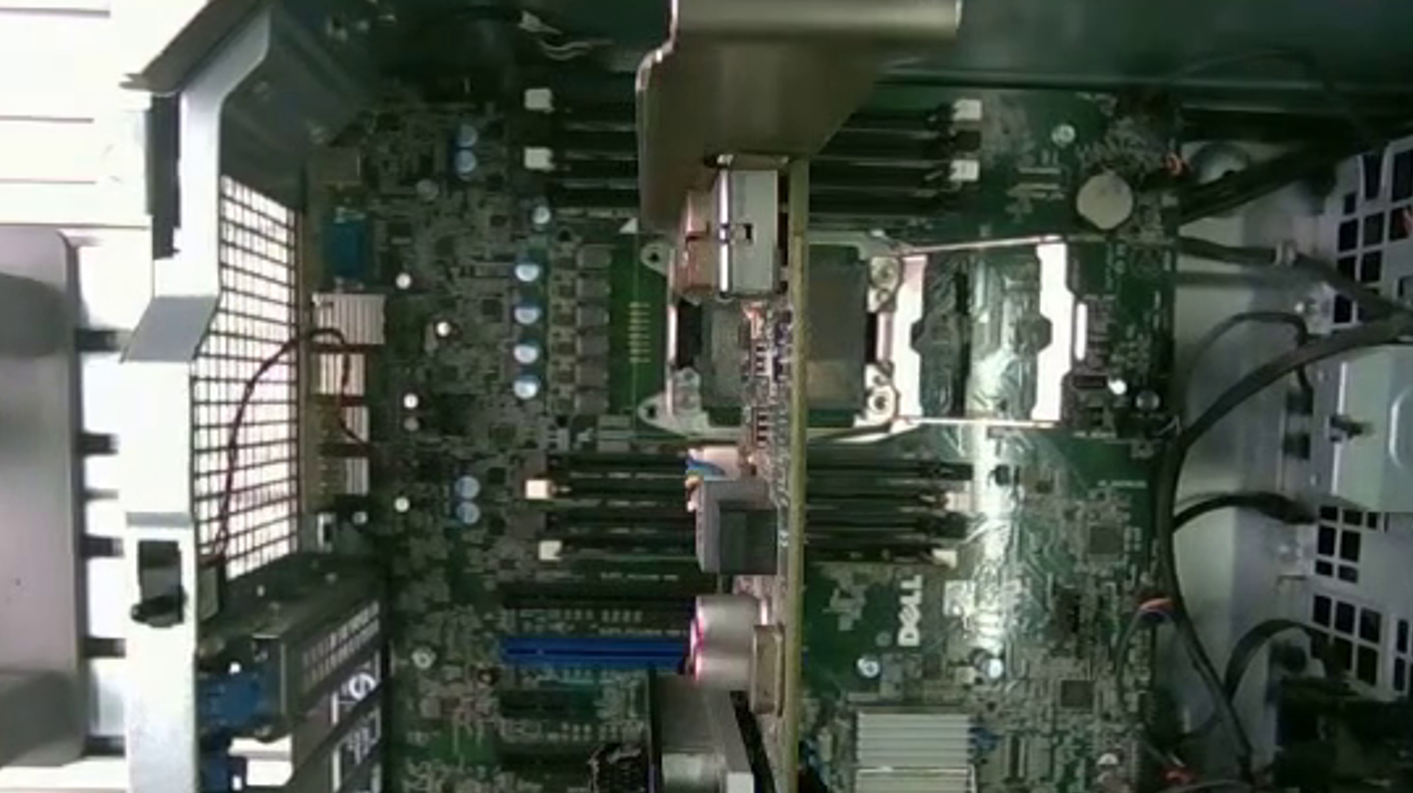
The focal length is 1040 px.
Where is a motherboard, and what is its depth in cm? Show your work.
Location: (531, 392)
Edge pixels: (315, 487), (1145, 479)
Size in the image = √((1145 - 315)² + (487 - 479)²) = 830 px
Real size ≈ 29.8 cm
Distance from the camera = focal length × real size / size in the image = 1040 × 29.8 / 830 = 37.3 cm
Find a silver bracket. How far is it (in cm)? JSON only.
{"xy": [794, 11], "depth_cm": 8.9}
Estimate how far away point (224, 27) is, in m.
0.233
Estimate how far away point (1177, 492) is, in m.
0.386
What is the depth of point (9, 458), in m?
0.389
